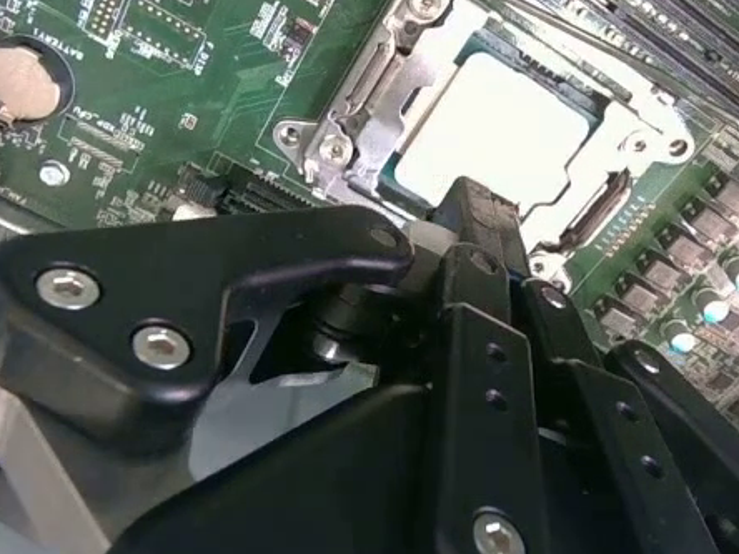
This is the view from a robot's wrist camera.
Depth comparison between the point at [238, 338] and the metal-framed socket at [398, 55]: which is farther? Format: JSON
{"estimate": "metal-framed socket at [398, 55]"}
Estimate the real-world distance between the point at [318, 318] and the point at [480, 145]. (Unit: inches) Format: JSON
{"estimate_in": 3.5}
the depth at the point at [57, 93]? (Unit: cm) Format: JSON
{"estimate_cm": 18.0}
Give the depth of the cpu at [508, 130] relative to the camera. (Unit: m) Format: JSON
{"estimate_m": 0.174}
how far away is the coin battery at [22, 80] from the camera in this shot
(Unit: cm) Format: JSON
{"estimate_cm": 17.9}
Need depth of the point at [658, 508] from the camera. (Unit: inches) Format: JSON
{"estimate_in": 2.9}
